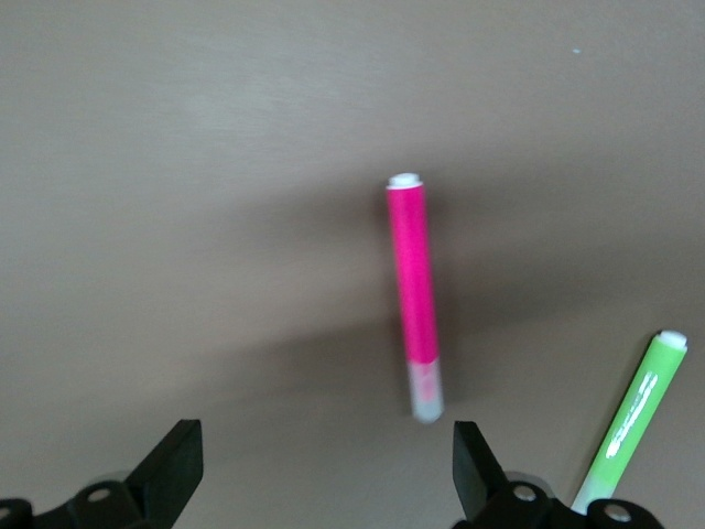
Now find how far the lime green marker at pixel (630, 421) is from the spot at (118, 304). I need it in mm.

290 millimetres

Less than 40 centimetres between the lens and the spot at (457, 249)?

yes

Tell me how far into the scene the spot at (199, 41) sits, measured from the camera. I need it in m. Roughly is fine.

0.19 metres

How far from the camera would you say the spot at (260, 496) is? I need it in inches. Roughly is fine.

10 inches

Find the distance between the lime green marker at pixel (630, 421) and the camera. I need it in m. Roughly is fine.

0.24 metres

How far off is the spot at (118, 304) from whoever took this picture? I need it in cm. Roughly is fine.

22 centimetres

